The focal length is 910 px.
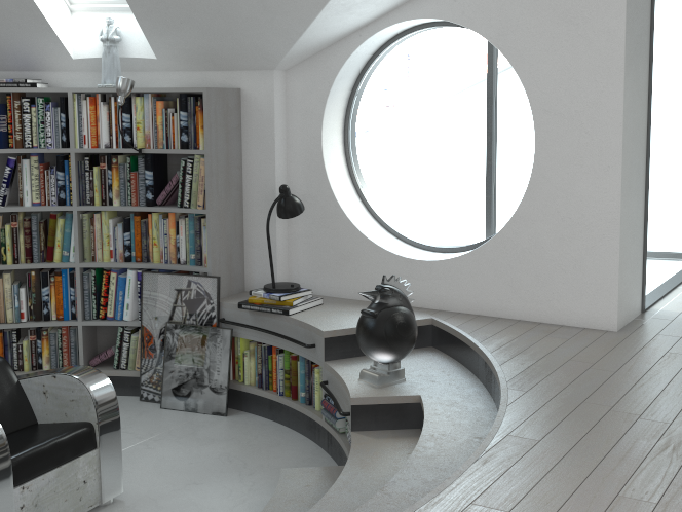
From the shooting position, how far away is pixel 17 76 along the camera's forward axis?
6295 millimetres

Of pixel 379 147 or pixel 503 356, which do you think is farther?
pixel 379 147

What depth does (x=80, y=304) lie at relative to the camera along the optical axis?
6.24m

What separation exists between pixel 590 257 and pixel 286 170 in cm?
212

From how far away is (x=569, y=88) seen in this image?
16.2ft

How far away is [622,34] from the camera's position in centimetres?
474

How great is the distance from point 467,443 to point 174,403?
266cm

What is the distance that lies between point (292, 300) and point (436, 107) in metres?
20.7

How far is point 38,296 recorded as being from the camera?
6245 millimetres

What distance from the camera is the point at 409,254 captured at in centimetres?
575

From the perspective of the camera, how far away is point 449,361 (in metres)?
5.12

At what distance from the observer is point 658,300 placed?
18.9ft

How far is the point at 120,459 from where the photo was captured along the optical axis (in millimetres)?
4656

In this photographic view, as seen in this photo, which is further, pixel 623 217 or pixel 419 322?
pixel 419 322

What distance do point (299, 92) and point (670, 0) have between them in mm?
24669

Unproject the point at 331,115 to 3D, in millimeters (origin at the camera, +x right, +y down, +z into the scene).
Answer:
(-63, -917, 5937)

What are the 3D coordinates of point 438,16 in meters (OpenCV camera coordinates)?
(0.57, -1.42, 5.32)

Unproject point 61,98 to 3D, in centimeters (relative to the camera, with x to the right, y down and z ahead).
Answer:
(-182, -103, 606)

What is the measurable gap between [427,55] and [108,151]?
31.5m

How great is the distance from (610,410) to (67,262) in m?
3.90

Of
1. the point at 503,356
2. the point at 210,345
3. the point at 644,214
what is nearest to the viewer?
the point at 503,356

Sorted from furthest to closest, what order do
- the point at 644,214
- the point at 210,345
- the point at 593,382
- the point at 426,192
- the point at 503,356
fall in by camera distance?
the point at 426,192, the point at 210,345, the point at 644,214, the point at 503,356, the point at 593,382

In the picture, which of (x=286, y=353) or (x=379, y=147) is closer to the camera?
(x=286, y=353)
